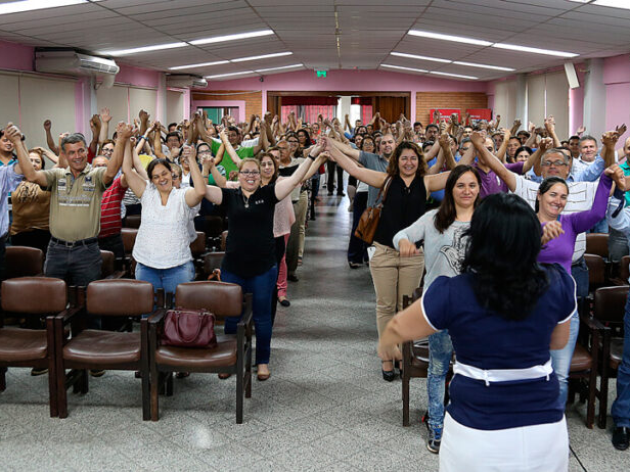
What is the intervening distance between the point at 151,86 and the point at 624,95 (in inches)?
365

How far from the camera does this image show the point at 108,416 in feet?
14.5

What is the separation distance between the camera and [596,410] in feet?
15.0

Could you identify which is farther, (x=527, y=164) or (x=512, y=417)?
(x=527, y=164)

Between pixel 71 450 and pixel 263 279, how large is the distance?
5.50 feet

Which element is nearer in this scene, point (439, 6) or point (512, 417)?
point (512, 417)

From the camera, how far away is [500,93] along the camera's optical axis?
724 inches

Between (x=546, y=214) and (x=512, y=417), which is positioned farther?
(x=546, y=214)

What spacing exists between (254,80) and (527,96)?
26.8 feet

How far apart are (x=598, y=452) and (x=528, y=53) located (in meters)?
8.95

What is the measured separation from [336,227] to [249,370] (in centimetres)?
787

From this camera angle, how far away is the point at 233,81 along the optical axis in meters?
20.7

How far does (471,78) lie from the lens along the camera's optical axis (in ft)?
60.6

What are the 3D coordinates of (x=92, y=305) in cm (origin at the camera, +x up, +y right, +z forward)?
(-46, -146, 475)

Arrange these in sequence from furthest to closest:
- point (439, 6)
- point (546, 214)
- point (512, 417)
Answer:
point (439, 6), point (546, 214), point (512, 417)

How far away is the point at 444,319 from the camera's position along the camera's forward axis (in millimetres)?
2098

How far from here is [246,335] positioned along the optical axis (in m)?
4.54

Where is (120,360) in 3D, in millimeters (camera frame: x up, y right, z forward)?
(-741, -1161, 4300)

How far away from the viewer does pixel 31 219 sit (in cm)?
649

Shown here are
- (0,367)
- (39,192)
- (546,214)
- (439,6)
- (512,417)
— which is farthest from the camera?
(439,6)

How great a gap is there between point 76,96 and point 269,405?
28.0 ft

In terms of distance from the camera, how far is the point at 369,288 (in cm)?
797

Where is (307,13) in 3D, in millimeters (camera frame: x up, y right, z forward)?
(2749, -93, 8878)
